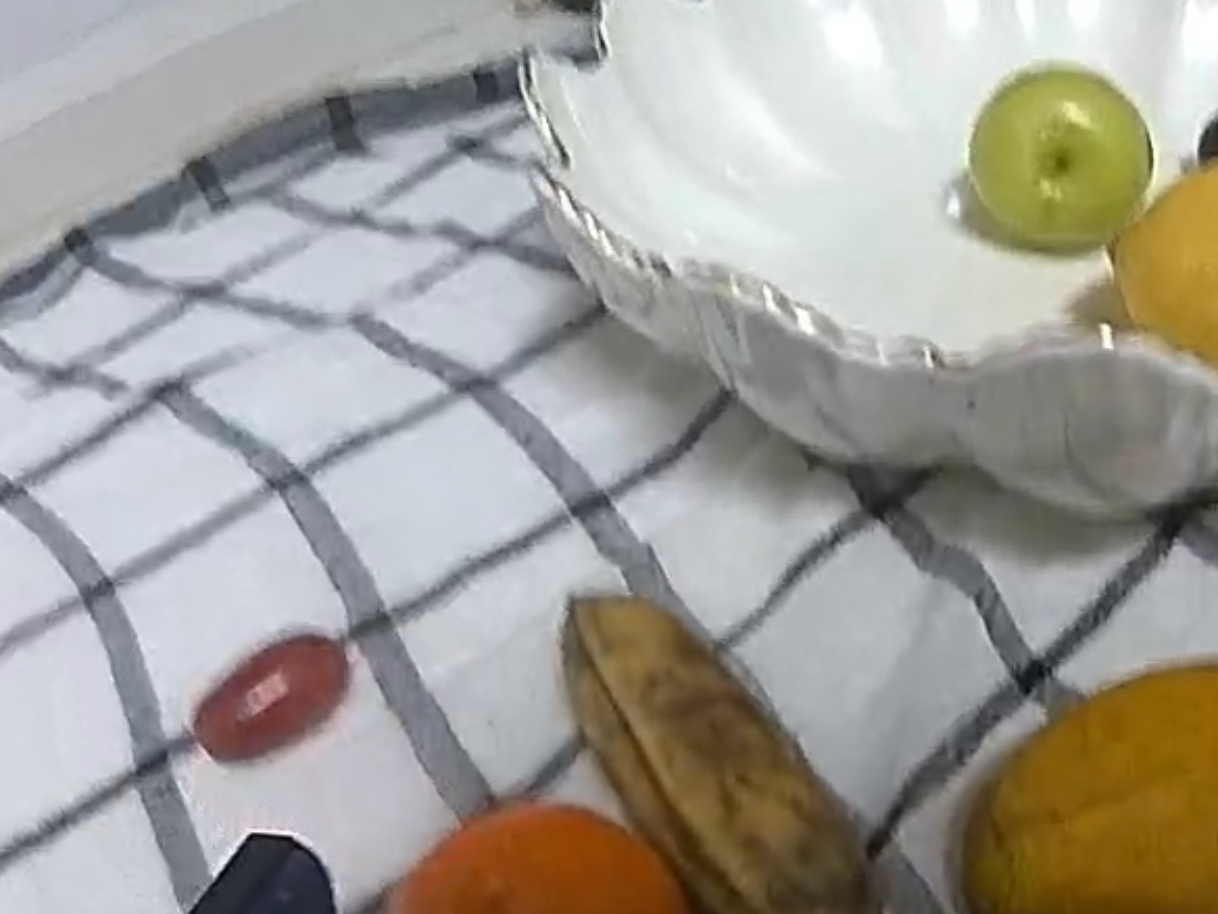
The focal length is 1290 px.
Input: For my depth test, please say which of the green apple at (1062, 149) and the speckled banana at (703, 771) is the farther object.
Output: Of the green apple at (1062, 149) and the speckled banana at (703, 771), the camera is farther from the green apple.
Input: Let's figure out how wide the green apple at (1062, 149) is.
Output: Measured across, the green apple at (1062, 149) comes to 0.048 m.
Input: Can you tell how far the yellow mango at (1131, 827) is from the camera?
Output: From where the picture was taken, the yellow mango at (1131, 827) is about 0.176 m away.
